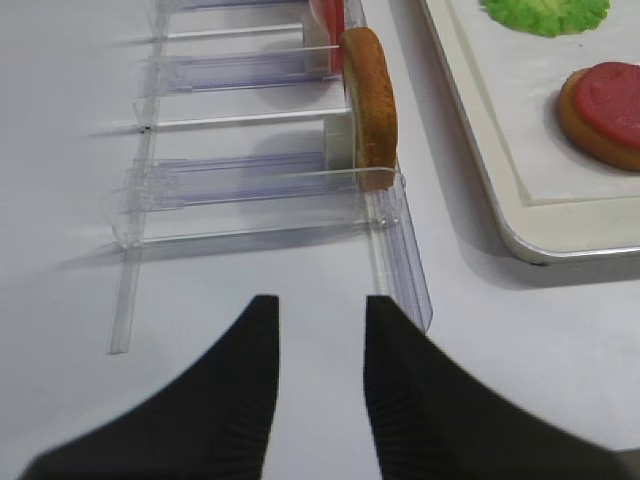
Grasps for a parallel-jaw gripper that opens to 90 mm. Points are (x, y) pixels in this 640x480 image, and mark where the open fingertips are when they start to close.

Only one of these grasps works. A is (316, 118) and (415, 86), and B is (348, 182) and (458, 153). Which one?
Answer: A

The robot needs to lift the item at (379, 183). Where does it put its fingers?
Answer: [[333, 108], [400, 96]]

